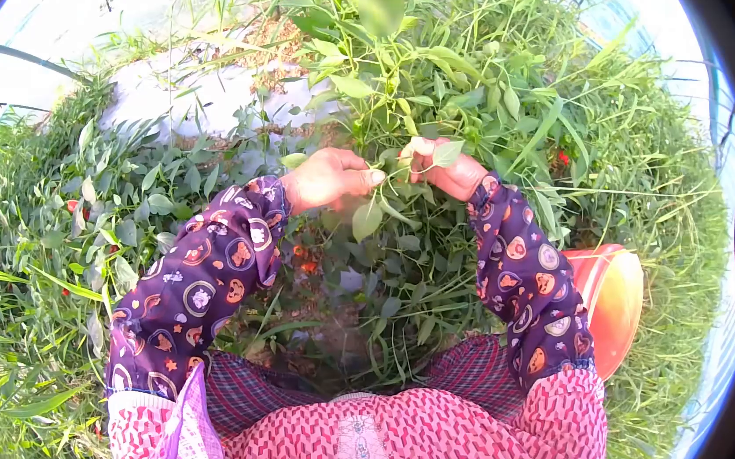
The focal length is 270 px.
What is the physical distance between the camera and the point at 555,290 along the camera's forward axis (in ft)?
0.886

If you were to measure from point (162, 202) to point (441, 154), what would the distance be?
1.226 feet

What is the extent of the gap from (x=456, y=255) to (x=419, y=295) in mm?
134

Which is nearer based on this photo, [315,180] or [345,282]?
[315,180]

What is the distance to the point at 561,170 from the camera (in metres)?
0.836

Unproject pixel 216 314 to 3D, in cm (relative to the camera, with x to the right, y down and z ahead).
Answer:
(-16.4, 9.3, 25.2)

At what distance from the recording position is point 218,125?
637mm

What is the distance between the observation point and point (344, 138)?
2.244ft

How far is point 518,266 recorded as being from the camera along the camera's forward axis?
307mm

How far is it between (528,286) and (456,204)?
0.210 metres

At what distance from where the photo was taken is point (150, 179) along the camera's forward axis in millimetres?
288

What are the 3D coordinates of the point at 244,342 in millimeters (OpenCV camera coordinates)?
(-280, 262, 539)

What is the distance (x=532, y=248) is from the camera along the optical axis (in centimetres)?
30.7

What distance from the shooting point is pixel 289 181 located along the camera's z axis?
0.292m

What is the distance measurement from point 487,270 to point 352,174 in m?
0.234

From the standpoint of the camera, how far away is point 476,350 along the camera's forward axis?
0.358 m

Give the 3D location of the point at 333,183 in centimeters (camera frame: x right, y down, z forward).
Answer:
(-3.9, -5.2, 30.5)

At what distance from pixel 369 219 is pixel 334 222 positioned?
14.0 centimetres

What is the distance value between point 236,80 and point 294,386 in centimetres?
82.3
